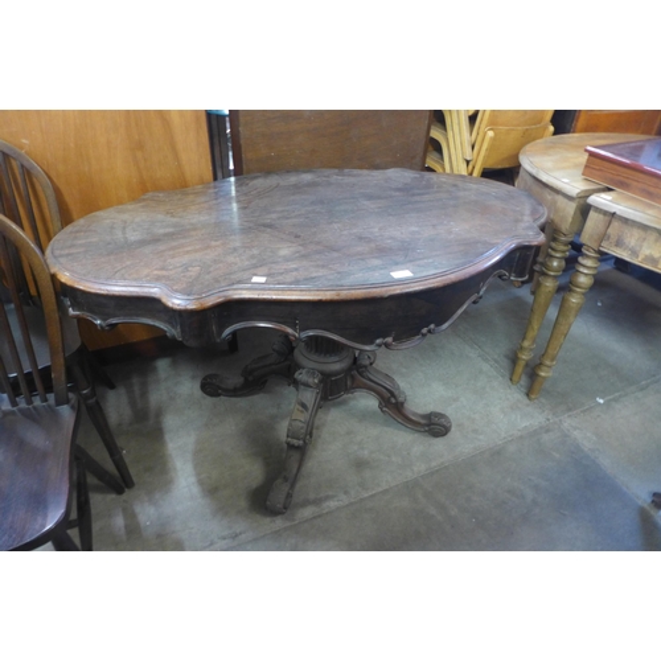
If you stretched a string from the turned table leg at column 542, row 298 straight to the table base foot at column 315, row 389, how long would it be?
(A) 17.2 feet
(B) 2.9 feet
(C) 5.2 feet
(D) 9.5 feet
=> (B) 2.9 feet
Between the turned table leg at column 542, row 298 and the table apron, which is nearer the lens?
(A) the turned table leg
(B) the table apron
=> (B) the table apron
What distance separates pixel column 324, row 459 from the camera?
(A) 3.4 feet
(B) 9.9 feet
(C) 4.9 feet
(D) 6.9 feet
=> (D) 6.9 feet
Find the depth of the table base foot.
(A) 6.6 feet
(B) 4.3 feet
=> (A) 6.6 feet
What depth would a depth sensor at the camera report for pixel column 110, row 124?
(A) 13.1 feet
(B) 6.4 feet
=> (B) 6.4 feet
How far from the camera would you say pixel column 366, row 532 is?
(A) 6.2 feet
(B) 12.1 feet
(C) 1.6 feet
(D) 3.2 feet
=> (A) 6.2 feet
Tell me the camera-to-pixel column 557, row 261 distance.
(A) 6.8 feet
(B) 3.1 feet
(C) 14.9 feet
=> (A) 6.8 feet
